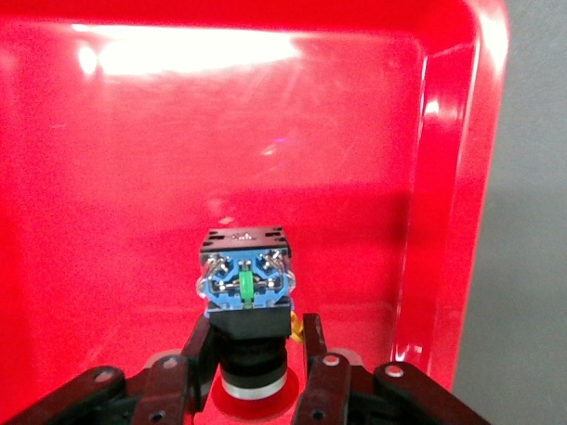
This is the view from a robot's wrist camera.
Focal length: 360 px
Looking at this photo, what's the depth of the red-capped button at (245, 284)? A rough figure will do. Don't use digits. One hundred thirty-five millimetres
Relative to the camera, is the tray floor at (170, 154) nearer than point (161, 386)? No
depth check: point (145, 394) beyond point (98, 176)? No
